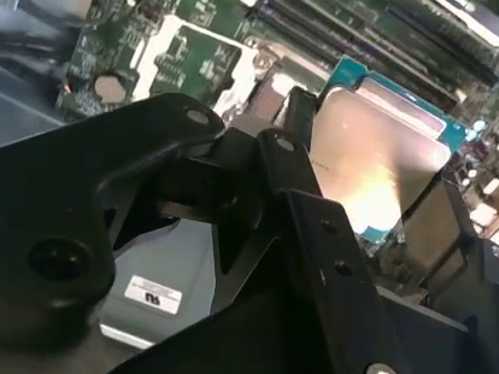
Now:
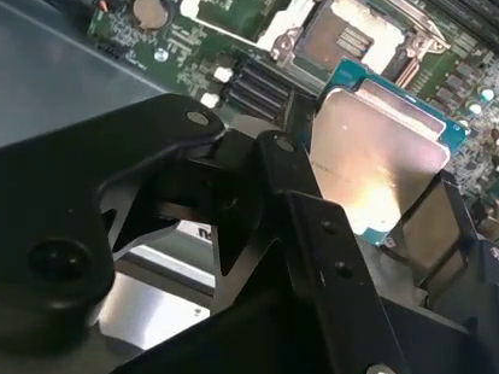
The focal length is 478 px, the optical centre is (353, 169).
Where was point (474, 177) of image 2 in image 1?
hidden
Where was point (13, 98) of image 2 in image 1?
out of view
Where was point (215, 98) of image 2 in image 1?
hidden
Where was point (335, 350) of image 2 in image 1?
on the gripper
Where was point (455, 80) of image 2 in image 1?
hidden
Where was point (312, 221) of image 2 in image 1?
on the gripper
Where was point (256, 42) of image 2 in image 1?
hidden
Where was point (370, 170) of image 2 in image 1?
moved
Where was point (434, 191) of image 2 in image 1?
on the gripper
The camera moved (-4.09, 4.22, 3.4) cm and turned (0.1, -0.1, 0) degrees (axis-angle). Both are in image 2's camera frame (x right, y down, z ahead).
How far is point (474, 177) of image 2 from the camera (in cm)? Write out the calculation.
In image 1: hidden, so can't triangulate
Depth by eye ≈ 35.3 cm
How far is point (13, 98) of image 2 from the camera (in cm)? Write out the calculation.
In image 1: out of view, so can't triangulate
Depth by eye ≈ 30.0 cm
